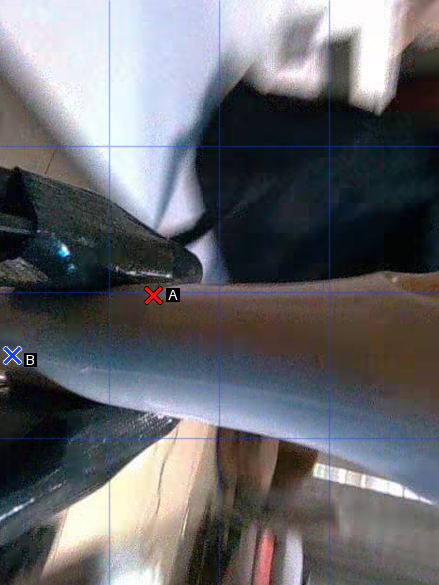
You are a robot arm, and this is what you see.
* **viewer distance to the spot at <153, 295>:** 6 cm.
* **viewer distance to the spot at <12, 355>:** 6 cm.
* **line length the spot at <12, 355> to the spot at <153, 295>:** 3 cm.
